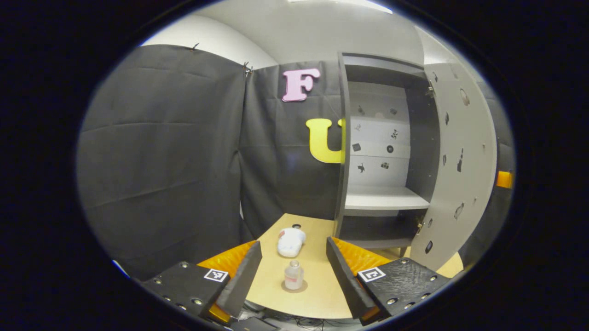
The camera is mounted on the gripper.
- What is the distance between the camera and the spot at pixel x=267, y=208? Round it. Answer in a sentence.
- From where the picture was taken, the spot at pixel x=267, y=208 is about 1.12 m away.
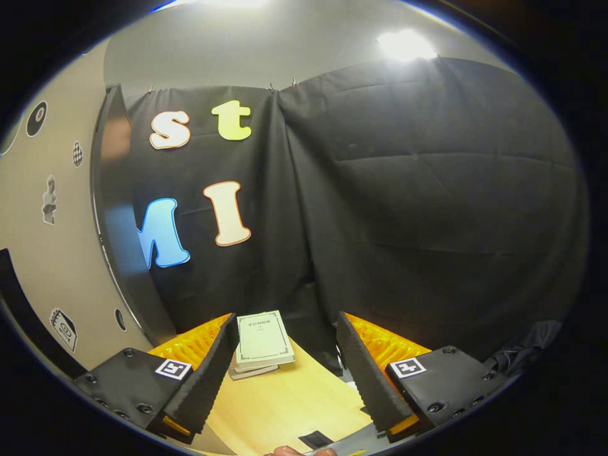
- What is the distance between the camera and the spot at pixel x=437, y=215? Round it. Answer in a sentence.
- From where the picture was taken, the spot at pixel x=437, y=215 is about 0.56 m away.
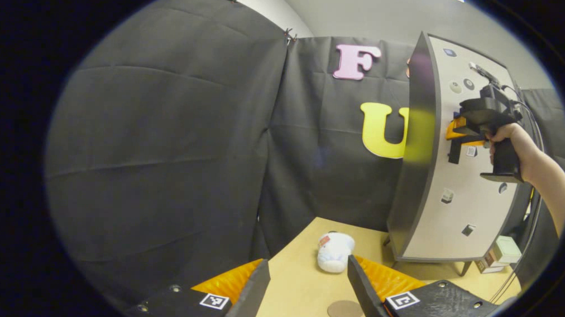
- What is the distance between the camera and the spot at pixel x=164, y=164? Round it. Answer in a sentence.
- From where the picture was taken, the spot at pixel x=164, y=164 is about 0.59 m away.
